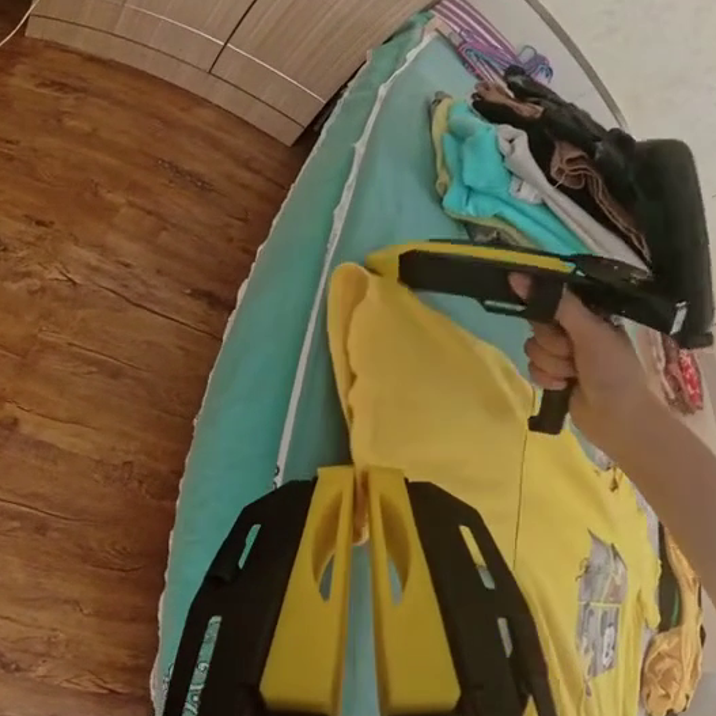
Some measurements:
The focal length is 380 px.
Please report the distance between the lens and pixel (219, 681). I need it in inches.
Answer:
1.9in.
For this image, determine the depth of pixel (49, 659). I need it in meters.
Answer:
0.409m.
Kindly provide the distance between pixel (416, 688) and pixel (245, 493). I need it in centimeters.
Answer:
18.4cm.
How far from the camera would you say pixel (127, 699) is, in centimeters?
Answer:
45.0cm.
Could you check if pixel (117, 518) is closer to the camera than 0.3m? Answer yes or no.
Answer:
No.
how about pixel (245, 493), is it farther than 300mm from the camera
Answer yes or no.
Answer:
No.
